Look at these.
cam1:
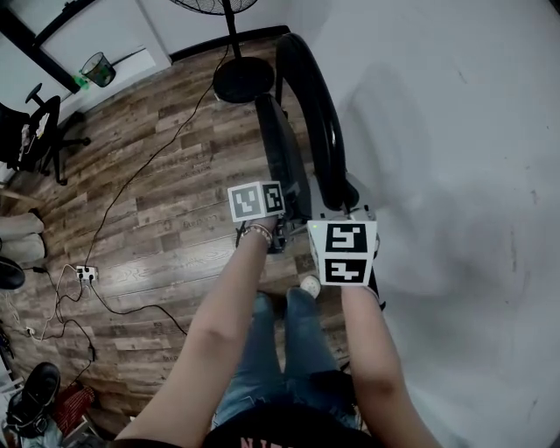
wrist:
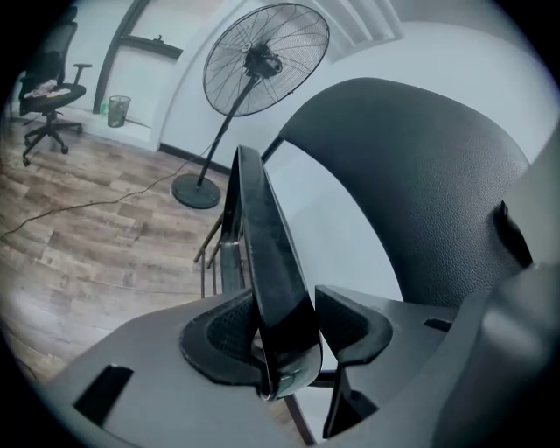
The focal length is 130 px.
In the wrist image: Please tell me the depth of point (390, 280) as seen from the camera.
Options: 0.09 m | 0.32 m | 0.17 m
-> 0.32 m
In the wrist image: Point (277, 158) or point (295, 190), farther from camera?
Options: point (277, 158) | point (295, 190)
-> point (277, 158)
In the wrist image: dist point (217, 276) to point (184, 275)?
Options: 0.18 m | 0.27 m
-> 0.18 m
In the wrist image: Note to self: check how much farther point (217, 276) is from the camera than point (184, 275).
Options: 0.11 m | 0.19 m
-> 0.11 m
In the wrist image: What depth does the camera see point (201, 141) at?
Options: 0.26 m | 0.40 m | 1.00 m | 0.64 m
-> 1.00 m
